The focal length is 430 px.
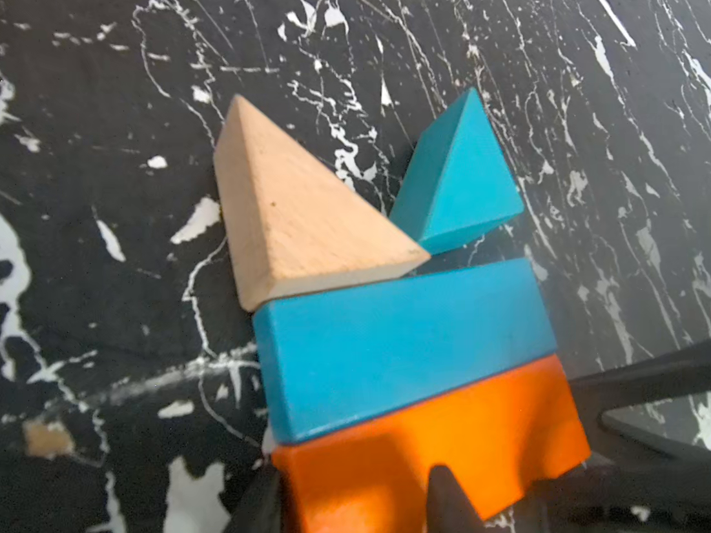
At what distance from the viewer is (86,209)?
3.94 inches

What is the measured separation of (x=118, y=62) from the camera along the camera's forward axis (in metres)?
0.113

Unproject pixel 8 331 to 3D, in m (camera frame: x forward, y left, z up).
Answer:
(0.088, 0.069, -0.012)

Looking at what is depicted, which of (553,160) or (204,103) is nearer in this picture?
(204,103)

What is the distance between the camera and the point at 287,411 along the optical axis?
0.309 ft

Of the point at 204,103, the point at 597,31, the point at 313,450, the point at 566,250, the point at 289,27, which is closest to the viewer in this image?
the point at 313,450

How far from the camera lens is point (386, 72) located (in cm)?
15.8

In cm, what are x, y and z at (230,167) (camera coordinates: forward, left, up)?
(10.2, 3.0, 2.2)

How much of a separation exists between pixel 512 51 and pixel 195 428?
19.7cm

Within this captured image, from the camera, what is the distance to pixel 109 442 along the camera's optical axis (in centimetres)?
9.1

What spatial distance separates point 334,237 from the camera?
0.094 m

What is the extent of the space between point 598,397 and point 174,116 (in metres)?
0.140

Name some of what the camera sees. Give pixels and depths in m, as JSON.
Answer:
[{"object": "orange bar", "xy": [489, 422], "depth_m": 0.113}, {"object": "blue bar", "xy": [396, 348], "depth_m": 0.109}, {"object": "blue triangle", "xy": [457, 181], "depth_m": 0.115}, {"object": "plain wood triangle", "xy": [289, 210], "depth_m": 0.091}]

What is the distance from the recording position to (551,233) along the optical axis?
174mm

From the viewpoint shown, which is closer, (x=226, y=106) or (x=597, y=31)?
(x=226, y=106)

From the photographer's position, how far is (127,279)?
10.0cm

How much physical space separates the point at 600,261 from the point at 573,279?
22 mm

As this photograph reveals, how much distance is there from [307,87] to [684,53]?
308mm
